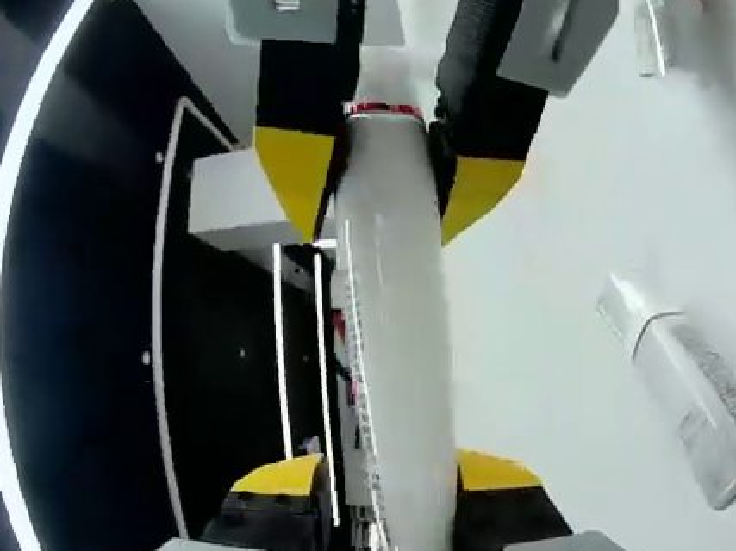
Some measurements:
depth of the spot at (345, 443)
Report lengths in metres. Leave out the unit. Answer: 5.409
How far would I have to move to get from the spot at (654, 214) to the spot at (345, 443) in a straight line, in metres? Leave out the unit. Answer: 5.951
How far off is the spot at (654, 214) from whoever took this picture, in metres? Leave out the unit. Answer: 0.139
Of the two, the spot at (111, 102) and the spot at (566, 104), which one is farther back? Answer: spot at (111, 102)
